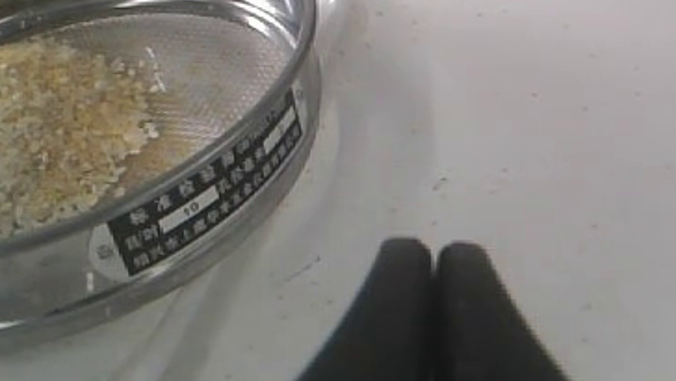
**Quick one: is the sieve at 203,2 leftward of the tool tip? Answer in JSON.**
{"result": true}

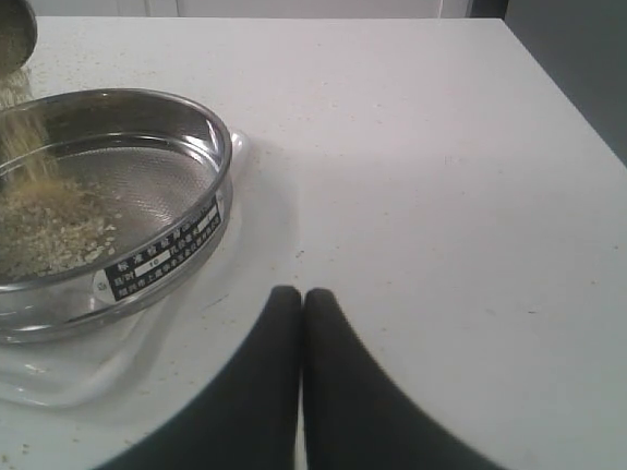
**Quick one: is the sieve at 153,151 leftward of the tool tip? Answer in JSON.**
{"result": true}

